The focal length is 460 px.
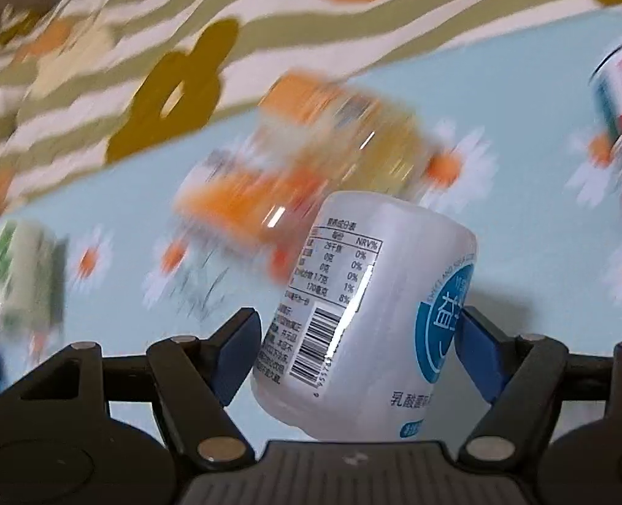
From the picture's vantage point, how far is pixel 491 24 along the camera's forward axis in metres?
0.376

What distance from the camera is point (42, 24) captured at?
105.8 centimetres

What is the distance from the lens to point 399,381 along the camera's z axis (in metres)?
0.112

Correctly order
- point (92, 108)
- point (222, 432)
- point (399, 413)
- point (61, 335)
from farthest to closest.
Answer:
1. point (92, 108)
2. point (61, 335)
3. point (399, 413)
4. point (222, 432)

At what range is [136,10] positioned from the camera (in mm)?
825

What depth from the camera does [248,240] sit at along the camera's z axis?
220 millimetres

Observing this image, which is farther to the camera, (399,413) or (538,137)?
(538,137)

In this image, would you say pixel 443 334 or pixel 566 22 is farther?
pixel 566 22

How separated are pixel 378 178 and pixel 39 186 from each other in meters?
0.786

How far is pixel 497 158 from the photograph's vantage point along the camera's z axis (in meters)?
0.235

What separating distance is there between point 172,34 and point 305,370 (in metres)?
0.774

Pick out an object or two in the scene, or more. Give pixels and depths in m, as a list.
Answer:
- daisy cloth (531, 212): 0.217 m
- white cup (365, 316): 0.114 m

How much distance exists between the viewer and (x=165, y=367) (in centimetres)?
8.6

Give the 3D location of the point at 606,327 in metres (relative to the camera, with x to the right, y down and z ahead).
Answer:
(0.139, 0.039, 0.183)

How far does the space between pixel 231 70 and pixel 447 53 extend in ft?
1.231

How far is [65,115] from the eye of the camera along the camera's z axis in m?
0.789

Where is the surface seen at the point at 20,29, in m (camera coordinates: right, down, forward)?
(-0.999, -0.710, 1.169)

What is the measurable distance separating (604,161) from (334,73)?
375 millimetres
